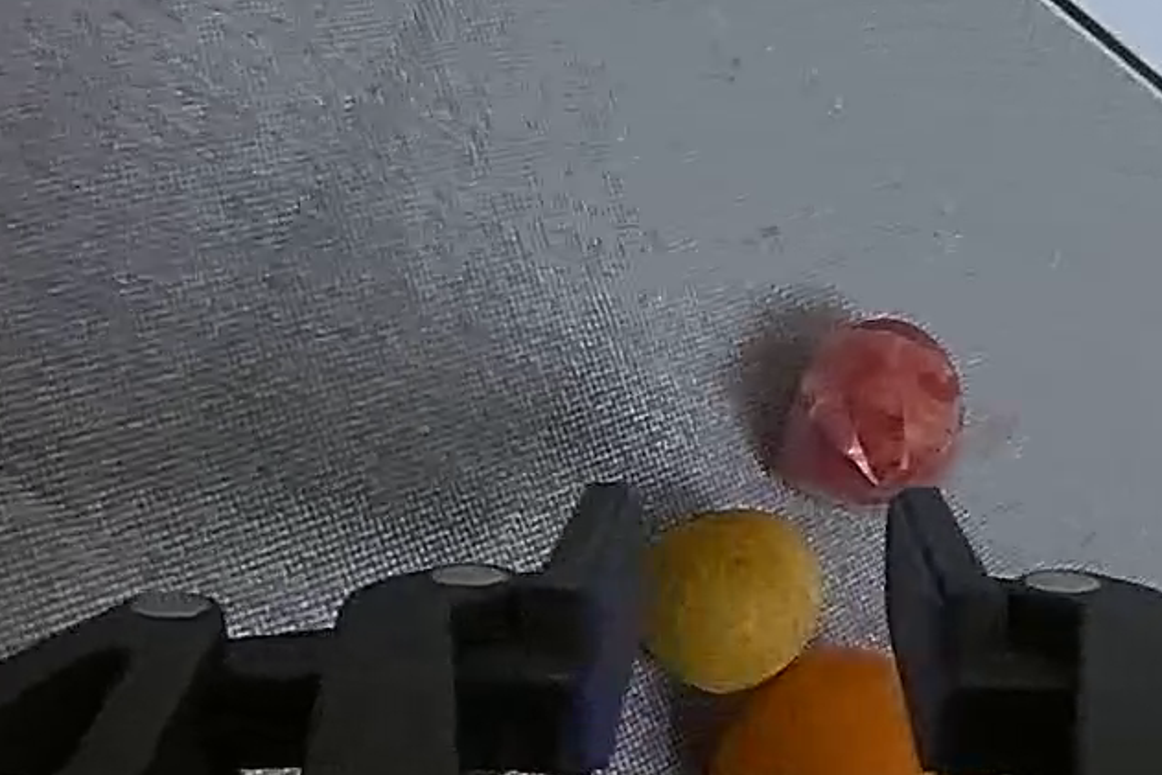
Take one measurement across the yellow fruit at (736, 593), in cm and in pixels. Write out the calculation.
Real span ~ 2.7 cm
Opposite edges: (736, 510), (736, 694)
Span in pixels = 694 - 510 = 184 px
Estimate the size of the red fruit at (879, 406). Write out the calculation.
Real span ~ 3.2 cm
Opposite edges: (831, 501), (920, 329)
Span in pixels = sqrt((920 - 831)**2 + (501 - 329)**2) = 194 px
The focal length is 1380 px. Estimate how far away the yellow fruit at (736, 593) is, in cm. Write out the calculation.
Distance from the camera = focal length * real span / span in pixels = 1380 * 2.7 / 184 = 20.3 cm
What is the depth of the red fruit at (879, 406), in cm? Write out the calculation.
Distance from the camera = focal length * real span / span in pixels = 1380 * 3.2 / 194 = 22.8 cm
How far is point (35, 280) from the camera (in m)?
0.162
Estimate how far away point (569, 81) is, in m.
0.228
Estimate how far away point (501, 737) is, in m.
0.101
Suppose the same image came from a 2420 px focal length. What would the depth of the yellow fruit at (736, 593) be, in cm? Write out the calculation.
Distance from the camera = focal length * real span / span in pixels = 2420 * 2.7 / 184 = 35.5 cm
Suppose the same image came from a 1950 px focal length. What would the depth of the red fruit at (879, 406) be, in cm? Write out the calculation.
Distance from the camera = focal length * real span / span in pixels = 1950 * 3.2 / 194 = 32.2 cm
